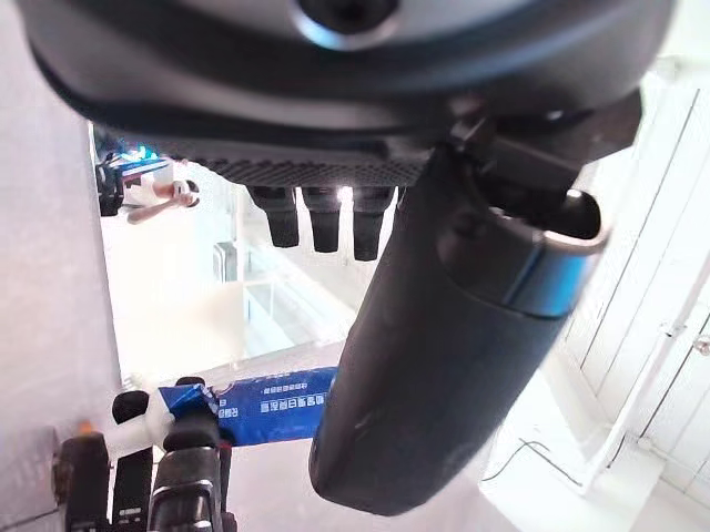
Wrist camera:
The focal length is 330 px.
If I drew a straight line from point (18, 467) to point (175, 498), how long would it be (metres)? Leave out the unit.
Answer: 0.58
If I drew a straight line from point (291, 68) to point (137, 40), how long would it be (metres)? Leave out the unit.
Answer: 0.02
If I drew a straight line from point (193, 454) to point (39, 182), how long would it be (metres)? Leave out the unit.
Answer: 0.45
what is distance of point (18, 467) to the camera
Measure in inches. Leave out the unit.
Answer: 20
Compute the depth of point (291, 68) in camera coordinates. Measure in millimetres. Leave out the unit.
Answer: 43
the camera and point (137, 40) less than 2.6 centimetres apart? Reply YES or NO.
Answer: NO
